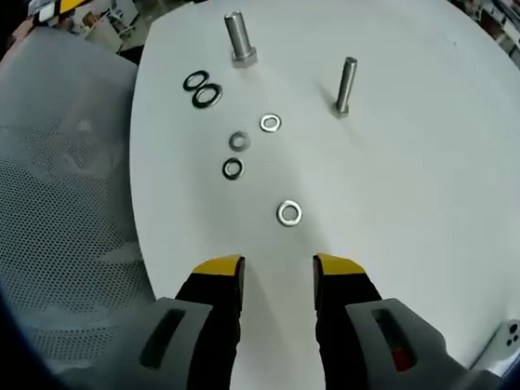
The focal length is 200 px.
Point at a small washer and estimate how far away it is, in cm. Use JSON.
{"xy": [288, 204], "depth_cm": 14.3}
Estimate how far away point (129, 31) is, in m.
2.60
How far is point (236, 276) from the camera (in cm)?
8.5
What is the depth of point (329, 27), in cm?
22.4
